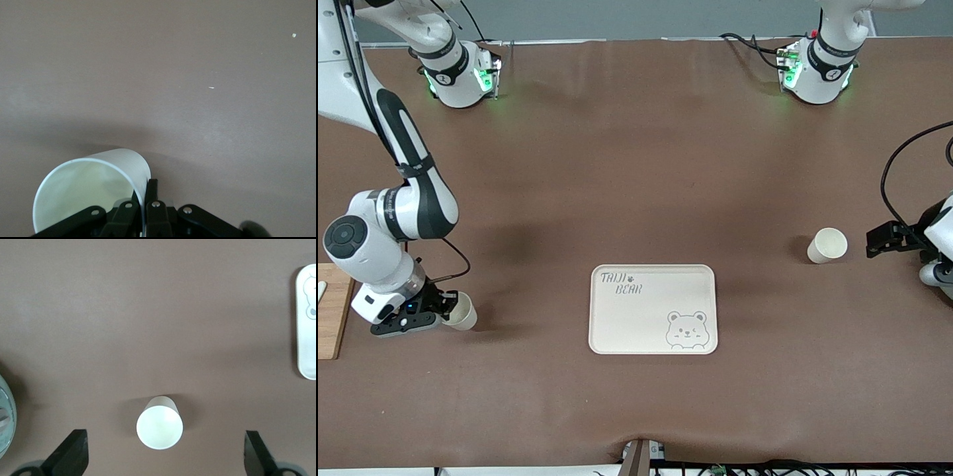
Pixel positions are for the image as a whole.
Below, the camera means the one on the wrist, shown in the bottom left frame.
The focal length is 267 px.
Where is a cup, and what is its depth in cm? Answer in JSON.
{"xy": [160, 422], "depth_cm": 44.4}
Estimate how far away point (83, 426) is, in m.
0.524
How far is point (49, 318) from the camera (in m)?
0.492
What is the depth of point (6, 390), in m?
0.471
